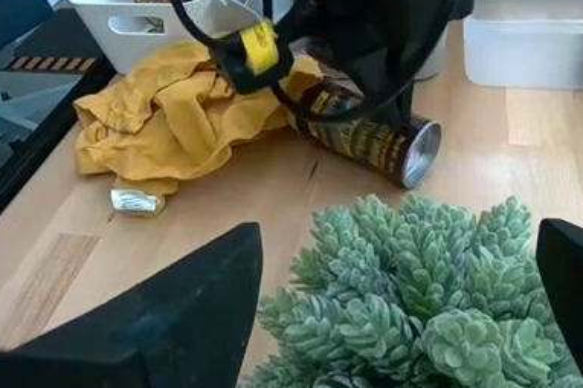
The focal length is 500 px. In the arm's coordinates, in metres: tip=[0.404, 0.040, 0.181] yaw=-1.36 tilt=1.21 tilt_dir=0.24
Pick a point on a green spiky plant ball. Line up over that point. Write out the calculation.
Green spiky plant ball: at (414, 329)
Spot straight below the gripper: (398, 355)
Gap right in the image ≈ 0.005 m
Gap up in the image ≈ 0.009 m
Image right, in the arm's axes = (cos(yaw), sin(yaw)) = (cos(-1.36), sin(-1.36)) = (0.209, -0.978)
Image up, in the arm's axes = (-sin(yaw), cos(yaw)) = (0.978, 0.209)
Move = gap right × image right + gap up × image up = 0.005 × (0.209, -0.978) + 0.009 × (0.978, 0.209) = (0.010, -0.003) m
New position = tip + move = (0.404, 0.040) + (0.010, -0.003) = (0.414, 0.037) m
Length of the move = √(0.010² + (-0.003)²) = 0.010 m
Already lined up (within 0.02 m)? 0.010 < 0.02, so yes
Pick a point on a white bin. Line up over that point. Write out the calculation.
White bin: at (531, 46)
Spot straight below the gripper: (398, 355)
Gap right in the image ≈ 0.125 m
Gap up in the image ≈ 0.285 m
Image right, in the arm's axes = (cos(yaw), sin(yaw)) = (cos(-1.36), sin(-1.36)) = (0.209, -0.978)
Image up, in the arm's axes = (-sin(yaw), cos(yaw)) = (0.978, 0.209)
Move = gap right × image right + gap up × image up = 0.125 × (0.209, -0.978) + 0.285 × (0.978, 0.209) = (0.305, -0.063) m
New position = tip + move = (0.404, 0.040) + (0.305, -0.063) = (0.709, -0.023) m
Length of the move = √(0.305² + (-0.063)²) = 0.311 m
Already lined up (within 0.02 m)? 0.311 ≥ 0.02, so no
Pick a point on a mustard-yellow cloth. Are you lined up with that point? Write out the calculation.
Mustard-yellow cloth: at (165, 121)
Spot straight below the gripper: (398, 355)
Gap right in the image ≈ -0.155 m
Gap up in the image ≈ 0.224 m
Image right, in the arm's axes = (cos(yaw), sin(yaw)) = (cos(-1.36), sin(-1.36)) = (0.209, -0.978)
Image up, in the arm's axes = (-sin(yaw), cos(yaw)) = (0.978, 0.209)
Move = gap right × image right + gap up × image up = -0.155 × (0.209, -0.978) + 0.224 × (0.978, 0.209) = (0.187, 0.198) m
New position = tip + move = (0.404, 0.040) + (0.187, 0.198) = (0.591, 0.238) m
Length of the move = √(0.187² + 0.198²) = 0.272 m
Lined up (within 0.02 m)? 0.272 ≥ 0.02, so no
